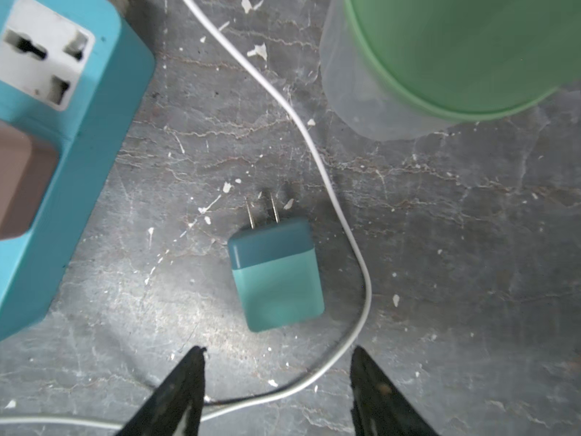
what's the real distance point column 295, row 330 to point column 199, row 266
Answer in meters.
0.067 m
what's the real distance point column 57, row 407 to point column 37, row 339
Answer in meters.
0.039 m
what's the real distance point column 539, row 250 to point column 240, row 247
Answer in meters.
0.185 m
